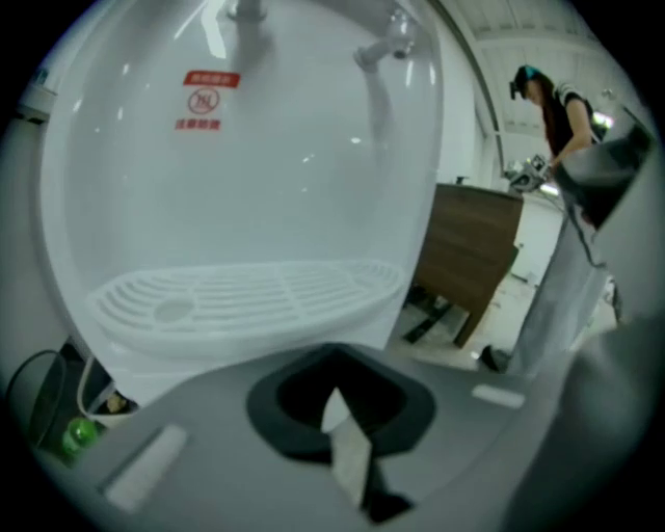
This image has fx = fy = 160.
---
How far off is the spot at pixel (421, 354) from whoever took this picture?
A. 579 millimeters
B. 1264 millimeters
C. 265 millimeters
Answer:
A. 579 millimeters
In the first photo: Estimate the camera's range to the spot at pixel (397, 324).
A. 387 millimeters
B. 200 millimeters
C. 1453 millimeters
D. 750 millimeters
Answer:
D. 750 millimeters
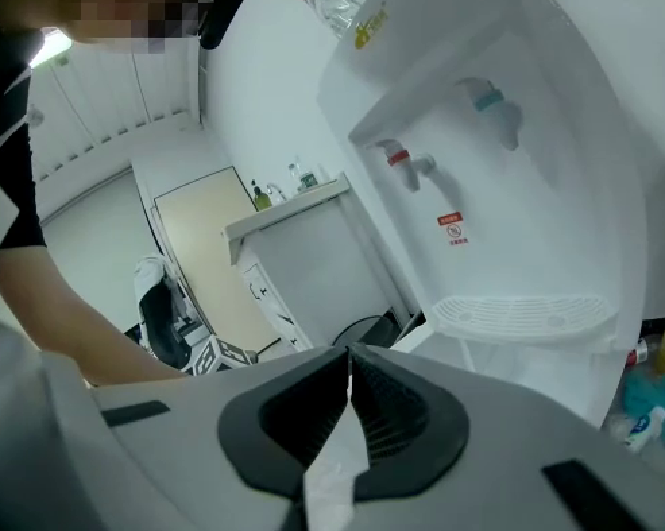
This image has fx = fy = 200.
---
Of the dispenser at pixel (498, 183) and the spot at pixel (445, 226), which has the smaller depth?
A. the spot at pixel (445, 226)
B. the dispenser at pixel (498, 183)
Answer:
B. the dispenser at pixel (498, 183)
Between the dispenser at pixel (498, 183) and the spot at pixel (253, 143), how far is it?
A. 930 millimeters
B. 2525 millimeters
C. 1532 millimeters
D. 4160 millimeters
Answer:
C. 1532 millimeters
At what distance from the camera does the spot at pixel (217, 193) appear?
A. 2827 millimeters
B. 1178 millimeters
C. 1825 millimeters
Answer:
C. 1825 millimeters
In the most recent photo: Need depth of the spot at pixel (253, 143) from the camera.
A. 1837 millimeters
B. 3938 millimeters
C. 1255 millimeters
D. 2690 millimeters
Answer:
C. 1255 millimeters
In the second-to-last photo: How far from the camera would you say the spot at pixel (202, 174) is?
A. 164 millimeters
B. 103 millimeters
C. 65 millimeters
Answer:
C. 65 millimeters
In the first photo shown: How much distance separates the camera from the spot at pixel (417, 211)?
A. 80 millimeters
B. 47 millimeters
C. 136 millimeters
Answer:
C. 136 millimeters
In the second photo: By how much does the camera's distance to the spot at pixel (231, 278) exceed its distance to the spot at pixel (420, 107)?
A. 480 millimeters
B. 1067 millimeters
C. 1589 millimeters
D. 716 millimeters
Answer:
C. 1589 millimeters
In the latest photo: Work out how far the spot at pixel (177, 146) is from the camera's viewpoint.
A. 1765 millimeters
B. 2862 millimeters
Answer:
A. 1765 millimeters
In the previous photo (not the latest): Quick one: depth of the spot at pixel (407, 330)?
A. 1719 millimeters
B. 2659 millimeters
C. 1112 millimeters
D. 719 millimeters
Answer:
D. 719 millimeters
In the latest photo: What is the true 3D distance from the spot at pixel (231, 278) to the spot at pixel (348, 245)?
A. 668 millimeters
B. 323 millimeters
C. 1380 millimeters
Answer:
C. 1380 millimeters
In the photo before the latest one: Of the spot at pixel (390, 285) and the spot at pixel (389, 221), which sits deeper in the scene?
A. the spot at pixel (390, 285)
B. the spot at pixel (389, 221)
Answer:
B. the spot at pixel (389, 221)
